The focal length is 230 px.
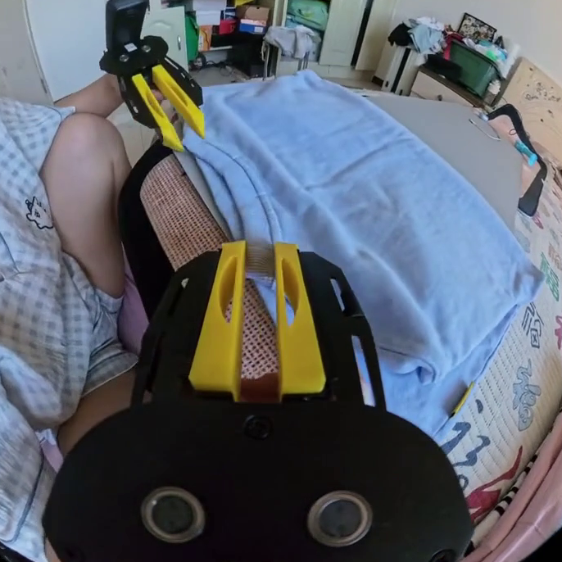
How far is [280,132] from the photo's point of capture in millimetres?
260

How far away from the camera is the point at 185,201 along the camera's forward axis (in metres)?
0.227

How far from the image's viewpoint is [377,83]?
1.816 meters

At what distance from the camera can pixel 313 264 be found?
10.3cm

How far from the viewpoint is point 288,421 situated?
0.051 metres

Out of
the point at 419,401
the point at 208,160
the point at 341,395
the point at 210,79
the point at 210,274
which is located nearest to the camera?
the point at 341,395

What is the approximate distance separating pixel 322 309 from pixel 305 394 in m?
0.032

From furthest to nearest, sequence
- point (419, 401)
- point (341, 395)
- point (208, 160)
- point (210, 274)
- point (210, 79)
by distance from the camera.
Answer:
point (210, 79)
point (208, 160)
point (419, 401)
point (210, 274)
point (341, 395)

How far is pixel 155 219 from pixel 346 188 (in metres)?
0.211

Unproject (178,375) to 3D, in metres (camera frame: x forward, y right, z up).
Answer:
(0.062, -0.030, -0.029)

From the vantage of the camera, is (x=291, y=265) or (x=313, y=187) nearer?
(x=291, y=265)

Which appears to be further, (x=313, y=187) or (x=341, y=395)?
(x=313, y=187)

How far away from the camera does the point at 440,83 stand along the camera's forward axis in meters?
0.997

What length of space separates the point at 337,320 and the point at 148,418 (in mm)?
65

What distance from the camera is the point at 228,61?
150.4cm

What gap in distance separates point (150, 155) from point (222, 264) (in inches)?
10.89

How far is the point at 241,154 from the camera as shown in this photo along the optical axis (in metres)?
0.229

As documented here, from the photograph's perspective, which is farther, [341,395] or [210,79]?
[210,79]

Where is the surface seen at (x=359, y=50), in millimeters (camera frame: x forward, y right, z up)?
(1469, 843, 2184)

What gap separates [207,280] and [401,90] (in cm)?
218.7

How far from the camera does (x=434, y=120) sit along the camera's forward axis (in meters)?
0.441

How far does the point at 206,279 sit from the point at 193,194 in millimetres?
179

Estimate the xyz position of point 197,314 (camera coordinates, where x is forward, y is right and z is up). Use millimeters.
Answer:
(79, -29, -13)
